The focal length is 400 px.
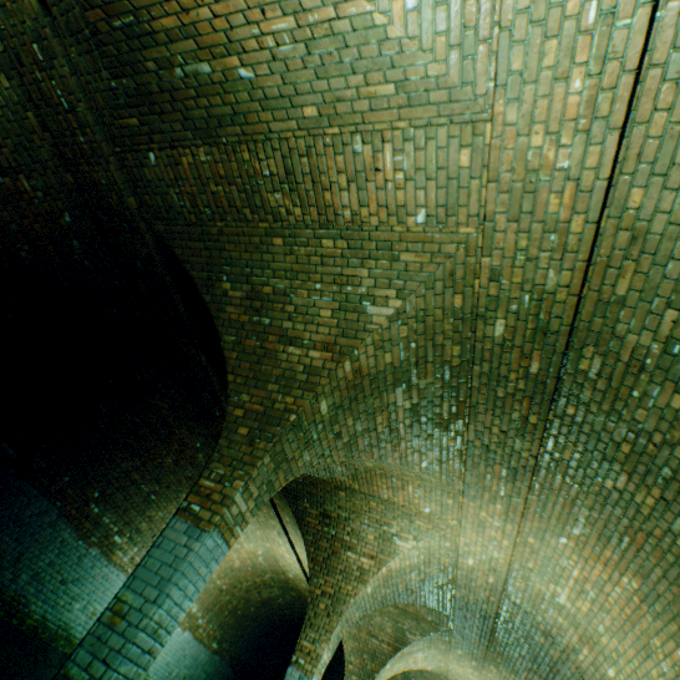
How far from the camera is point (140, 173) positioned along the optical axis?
4790 millimetres

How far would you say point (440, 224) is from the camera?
12.0 ft

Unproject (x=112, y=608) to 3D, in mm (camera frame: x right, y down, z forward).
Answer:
(-1883, 2223, 3180)

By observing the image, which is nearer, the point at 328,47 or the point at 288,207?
the point at 328,47

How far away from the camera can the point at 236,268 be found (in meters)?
4.86

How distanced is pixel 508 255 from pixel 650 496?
2827mm

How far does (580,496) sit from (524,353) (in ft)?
7.11

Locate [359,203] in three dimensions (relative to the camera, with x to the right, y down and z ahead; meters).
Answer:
(0.18, -1.29, 3.86)

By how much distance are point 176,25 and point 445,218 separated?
2.63m

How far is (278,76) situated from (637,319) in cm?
355

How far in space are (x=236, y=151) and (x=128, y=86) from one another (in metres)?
1.14

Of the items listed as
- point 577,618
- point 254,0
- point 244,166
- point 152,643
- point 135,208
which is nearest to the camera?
point 254,0

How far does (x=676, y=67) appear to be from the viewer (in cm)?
246

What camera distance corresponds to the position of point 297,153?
383cm

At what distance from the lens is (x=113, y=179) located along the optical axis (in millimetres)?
4869

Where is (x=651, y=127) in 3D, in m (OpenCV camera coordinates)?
(2.02, -1.37, 2.67)

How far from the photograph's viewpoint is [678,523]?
147 inches

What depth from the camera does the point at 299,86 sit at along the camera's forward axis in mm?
3354

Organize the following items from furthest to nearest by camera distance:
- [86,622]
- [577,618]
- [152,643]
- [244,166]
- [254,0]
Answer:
1. [86,622]
2. [577,618]
3. [244,166]
4. [152,643]
5. [254,0]

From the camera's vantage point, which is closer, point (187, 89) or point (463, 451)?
point (187, 89)

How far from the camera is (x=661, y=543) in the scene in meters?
3.98

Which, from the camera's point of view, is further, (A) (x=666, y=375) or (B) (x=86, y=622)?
(B) (x=86, y=622)

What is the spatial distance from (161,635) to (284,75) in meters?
4.74
